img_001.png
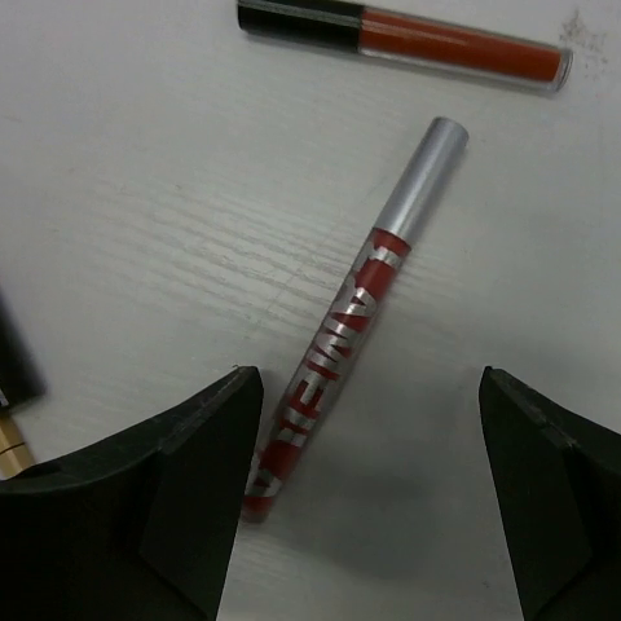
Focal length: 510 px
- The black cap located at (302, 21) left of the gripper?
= yes
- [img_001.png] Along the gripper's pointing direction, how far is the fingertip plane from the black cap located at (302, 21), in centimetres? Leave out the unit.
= 8.4
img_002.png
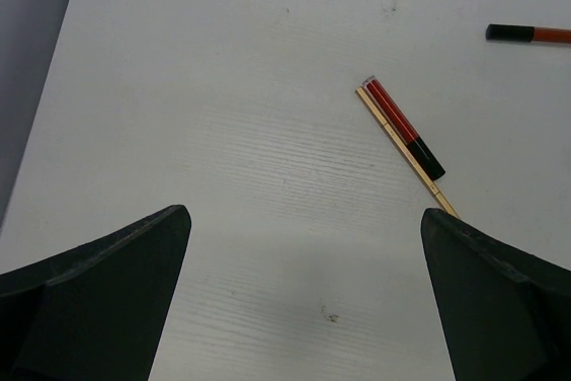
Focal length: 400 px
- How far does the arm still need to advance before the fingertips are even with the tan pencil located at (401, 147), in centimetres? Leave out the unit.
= 14.6
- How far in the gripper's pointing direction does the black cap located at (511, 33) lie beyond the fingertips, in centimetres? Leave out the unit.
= 22.9
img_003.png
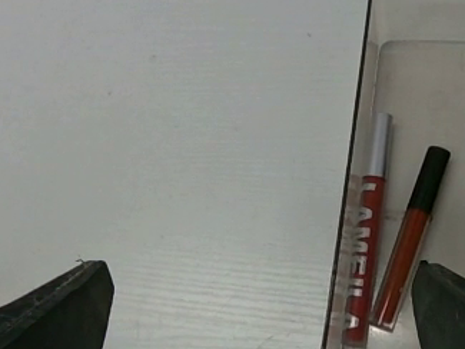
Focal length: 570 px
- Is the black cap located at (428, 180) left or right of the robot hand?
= right
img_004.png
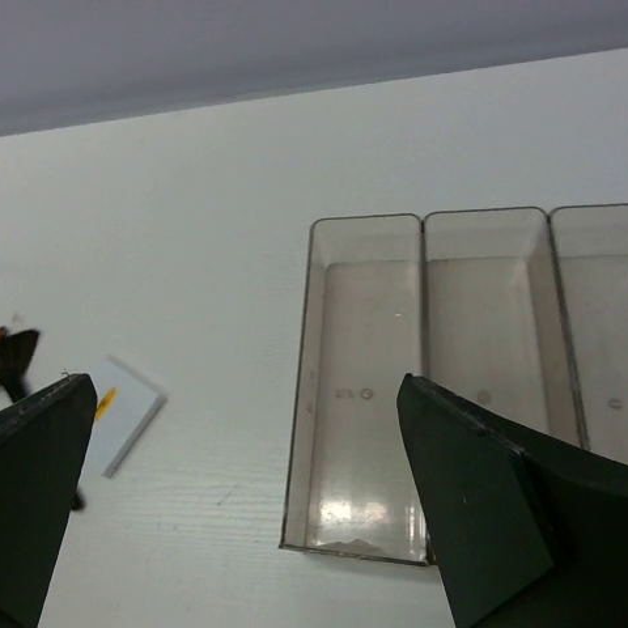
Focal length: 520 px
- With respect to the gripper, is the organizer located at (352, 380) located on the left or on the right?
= right
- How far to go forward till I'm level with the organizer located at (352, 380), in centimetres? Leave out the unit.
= 12.9
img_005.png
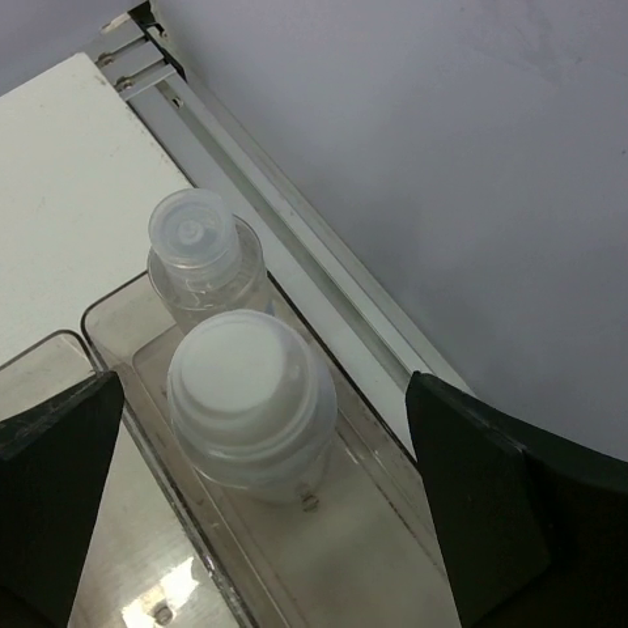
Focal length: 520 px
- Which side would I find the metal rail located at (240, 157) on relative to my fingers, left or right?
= left
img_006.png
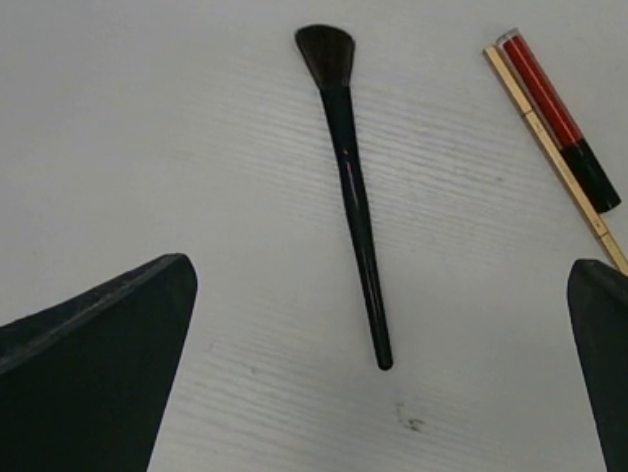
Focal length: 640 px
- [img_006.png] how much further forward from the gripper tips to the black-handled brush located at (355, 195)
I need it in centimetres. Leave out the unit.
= 11.8
